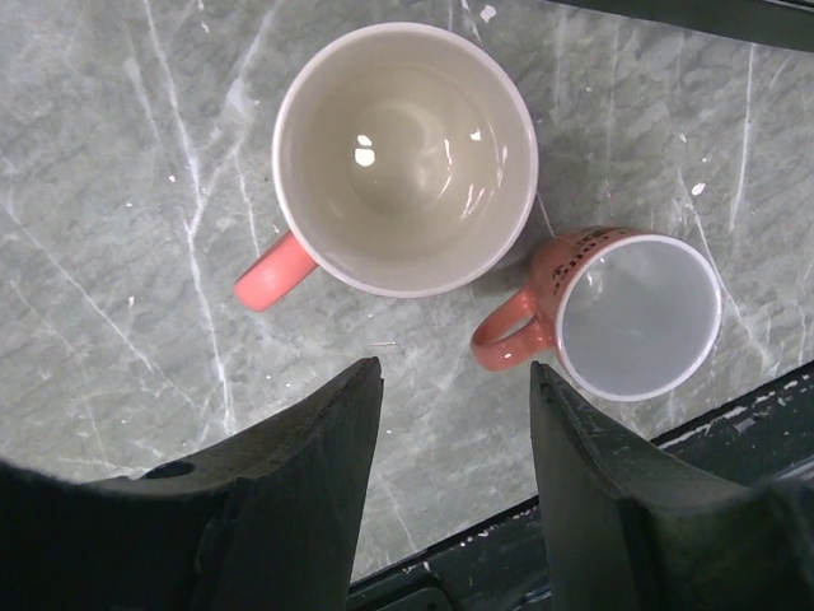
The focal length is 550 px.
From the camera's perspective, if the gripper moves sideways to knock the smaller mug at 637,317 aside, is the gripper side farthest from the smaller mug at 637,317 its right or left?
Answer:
left
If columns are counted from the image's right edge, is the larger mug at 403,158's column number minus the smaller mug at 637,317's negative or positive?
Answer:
positive
